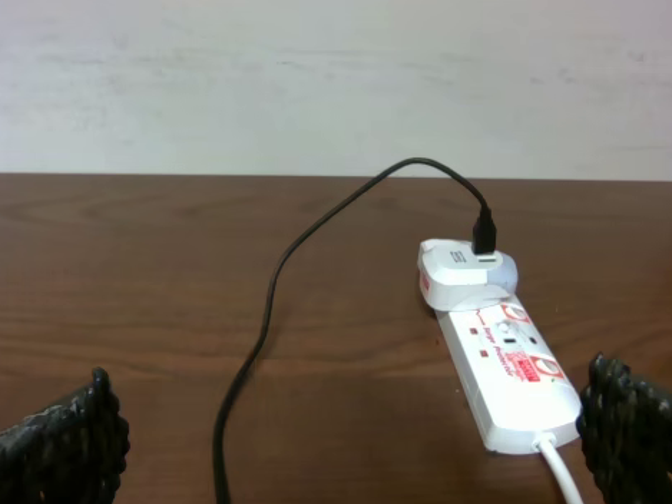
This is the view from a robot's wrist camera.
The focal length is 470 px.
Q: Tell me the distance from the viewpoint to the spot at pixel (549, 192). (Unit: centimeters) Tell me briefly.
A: The depth of the spot at pixel (549, 192) is 59.4 cm.
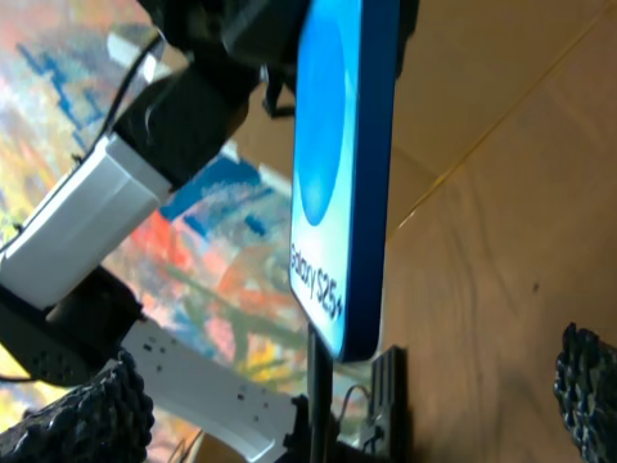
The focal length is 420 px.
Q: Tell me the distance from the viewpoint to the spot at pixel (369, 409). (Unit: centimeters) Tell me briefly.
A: The depth of the spot at pixel (369, 409) is 59.1 cm.
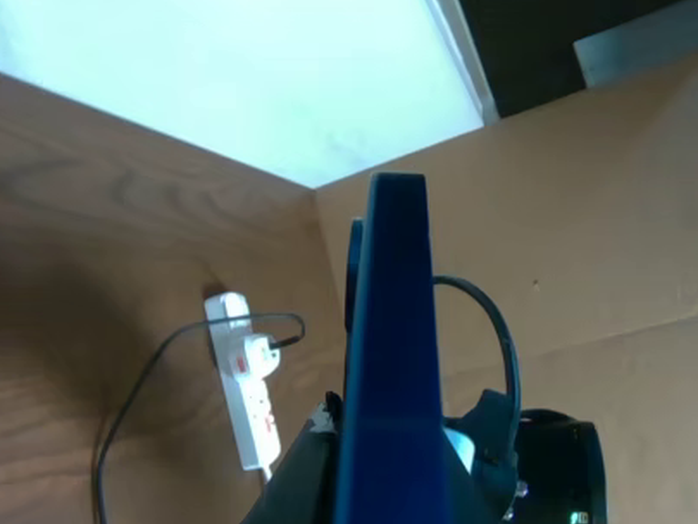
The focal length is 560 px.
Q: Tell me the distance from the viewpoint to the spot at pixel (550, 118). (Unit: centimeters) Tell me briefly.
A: The depth of the spot at pixel (550, 118) is 93.2 cm.
